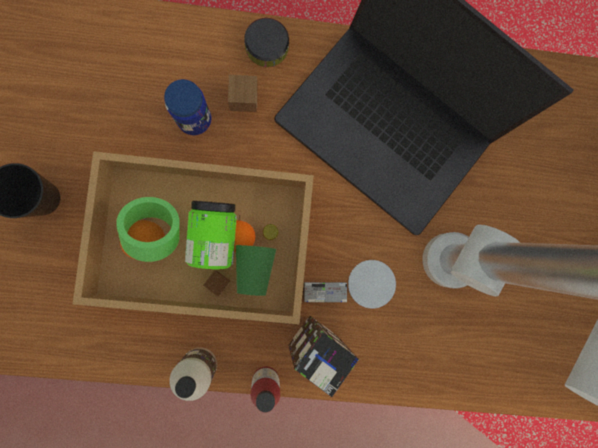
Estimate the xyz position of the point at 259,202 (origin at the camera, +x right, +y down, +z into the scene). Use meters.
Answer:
(-0.074, -0.040, 0.876)

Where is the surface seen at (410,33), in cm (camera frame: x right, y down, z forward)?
(19.6, -33.4, 81.1)

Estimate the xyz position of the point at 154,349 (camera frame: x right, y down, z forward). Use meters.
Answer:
(-0.264, 0.229, 0.845)

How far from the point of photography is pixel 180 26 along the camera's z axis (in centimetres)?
89.4

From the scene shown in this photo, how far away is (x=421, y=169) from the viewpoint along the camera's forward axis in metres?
0.89

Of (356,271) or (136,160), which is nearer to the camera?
(136,160)

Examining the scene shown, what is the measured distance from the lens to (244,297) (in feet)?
2.82

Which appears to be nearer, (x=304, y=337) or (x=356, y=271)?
(x=304, y=337)

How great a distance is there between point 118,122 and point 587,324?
98.7 centimetres

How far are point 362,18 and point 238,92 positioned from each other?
269 millimetres

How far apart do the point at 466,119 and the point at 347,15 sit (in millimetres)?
1186

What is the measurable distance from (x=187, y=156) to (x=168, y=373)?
40.4 cm

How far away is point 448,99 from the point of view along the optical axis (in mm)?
884

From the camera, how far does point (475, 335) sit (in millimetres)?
889

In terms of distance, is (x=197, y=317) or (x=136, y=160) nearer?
(x=136, y=160)

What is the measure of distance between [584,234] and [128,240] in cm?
85.6

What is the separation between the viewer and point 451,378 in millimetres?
879

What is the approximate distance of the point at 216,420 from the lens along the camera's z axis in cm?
142.6

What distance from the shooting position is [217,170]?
2.634 feet

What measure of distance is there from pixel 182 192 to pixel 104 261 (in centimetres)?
19.1

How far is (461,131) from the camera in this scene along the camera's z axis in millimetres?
905
